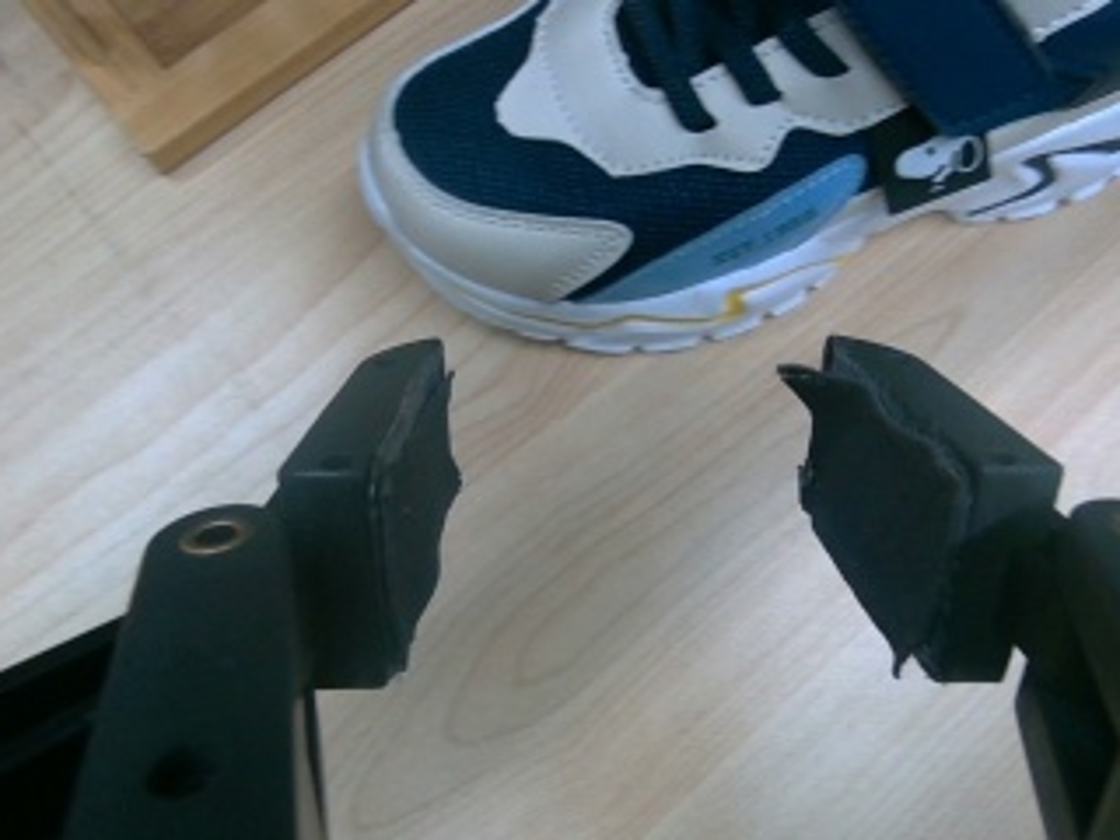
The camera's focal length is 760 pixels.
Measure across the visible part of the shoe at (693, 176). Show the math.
Actual span: about 20.4 cm
Edges: (362, 176), (1118, 176)
Span in the image = 1118 - 362 = 756 px
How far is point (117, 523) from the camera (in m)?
0.20
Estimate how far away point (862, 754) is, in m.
0.18
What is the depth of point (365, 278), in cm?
21.2
